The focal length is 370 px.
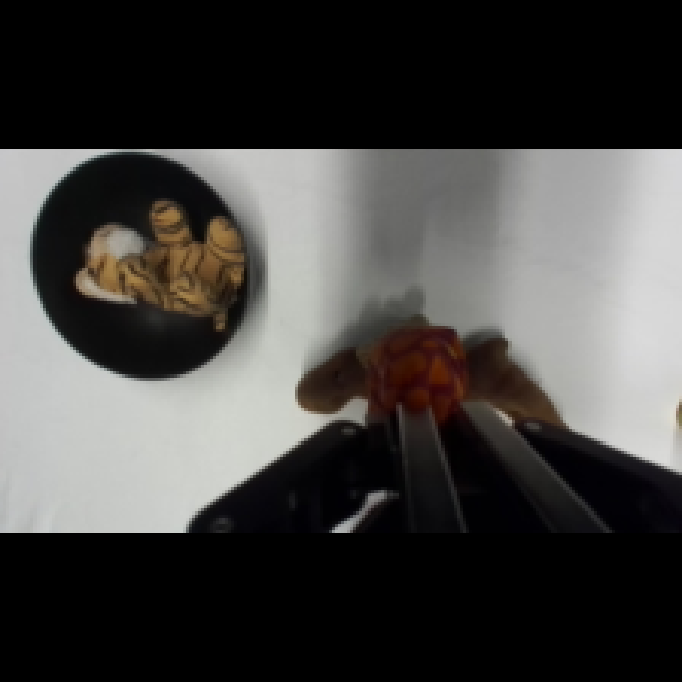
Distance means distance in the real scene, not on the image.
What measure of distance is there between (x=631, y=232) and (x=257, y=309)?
331 mm

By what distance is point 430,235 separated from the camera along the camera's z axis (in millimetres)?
322

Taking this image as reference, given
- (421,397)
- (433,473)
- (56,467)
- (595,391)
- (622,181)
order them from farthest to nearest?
1. (56,467)
2. (595,391)
3. (622,181)
4. (421,397)
5. (433,473)

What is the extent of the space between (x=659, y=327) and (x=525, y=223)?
5.89 inches

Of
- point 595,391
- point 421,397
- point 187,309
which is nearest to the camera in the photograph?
point 421,397

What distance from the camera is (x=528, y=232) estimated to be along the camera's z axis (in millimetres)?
316

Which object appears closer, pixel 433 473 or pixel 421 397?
pixel 433 473

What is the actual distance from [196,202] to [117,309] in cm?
12.4

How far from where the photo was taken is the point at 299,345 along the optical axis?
1.140 feet

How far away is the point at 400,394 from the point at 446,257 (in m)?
0.232

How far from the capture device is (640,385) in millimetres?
331

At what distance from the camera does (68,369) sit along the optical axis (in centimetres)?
36.9

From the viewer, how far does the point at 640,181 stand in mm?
303

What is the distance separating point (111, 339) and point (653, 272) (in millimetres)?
469

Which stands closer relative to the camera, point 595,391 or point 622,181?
point 622,181

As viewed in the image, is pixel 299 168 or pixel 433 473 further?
pixel 299 168

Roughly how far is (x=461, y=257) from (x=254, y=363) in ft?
0.702

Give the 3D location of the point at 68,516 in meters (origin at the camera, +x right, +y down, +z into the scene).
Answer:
(-0.297, 0.185, 0.399)

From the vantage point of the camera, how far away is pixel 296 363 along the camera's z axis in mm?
351

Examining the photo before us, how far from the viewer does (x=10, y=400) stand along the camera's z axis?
37.9 centimetres

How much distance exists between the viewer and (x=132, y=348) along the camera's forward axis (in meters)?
0.323

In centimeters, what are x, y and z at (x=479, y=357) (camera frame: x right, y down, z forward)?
(11.5, 1.0, 30.9)

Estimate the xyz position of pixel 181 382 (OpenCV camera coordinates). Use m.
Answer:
(-0.159, 0.036, 0.363)
